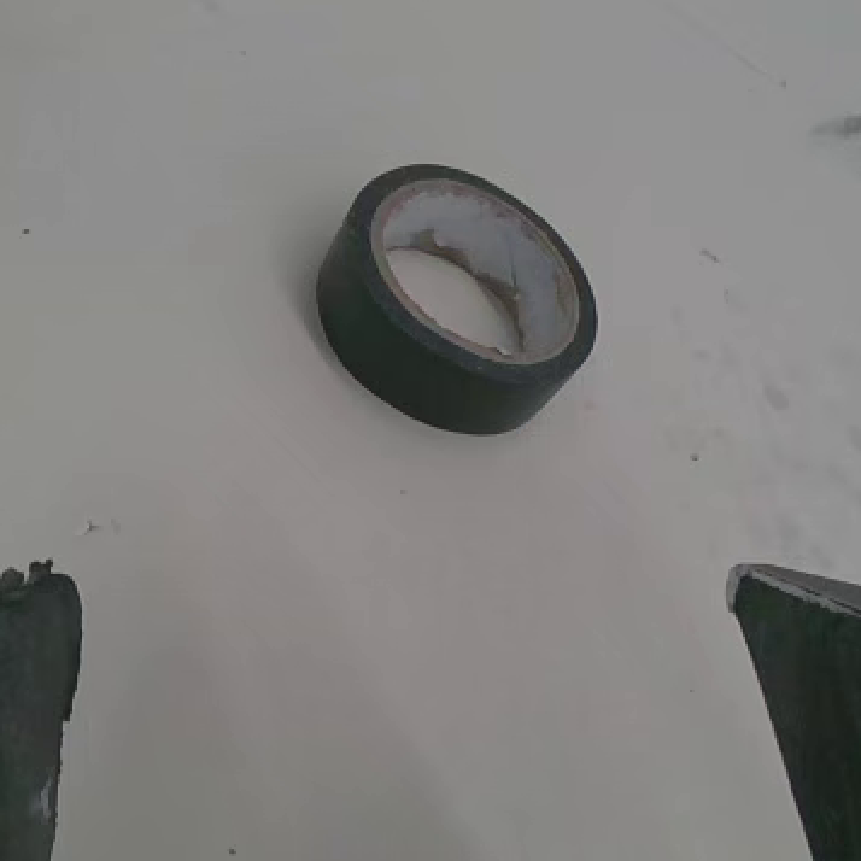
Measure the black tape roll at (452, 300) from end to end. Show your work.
Physical span ~ 5.0 cm
Opposite edges: (334, 241), (580, 364)
Apparent span = sqrt((580 - 334)**2 + (364 - 241)**2) = 275 px
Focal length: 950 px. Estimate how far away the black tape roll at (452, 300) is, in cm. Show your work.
Depth = focal length * physical span / apparent span = 950 * 5.0 / 275 = 17.3 cm
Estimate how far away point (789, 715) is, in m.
0.09
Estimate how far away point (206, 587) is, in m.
0.14
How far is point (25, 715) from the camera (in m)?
0.08
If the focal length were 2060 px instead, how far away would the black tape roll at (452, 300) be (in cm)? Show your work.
Depth = focal length * physical span / apparent span = 2060 * 5.0 / 275 = 37.5 cm
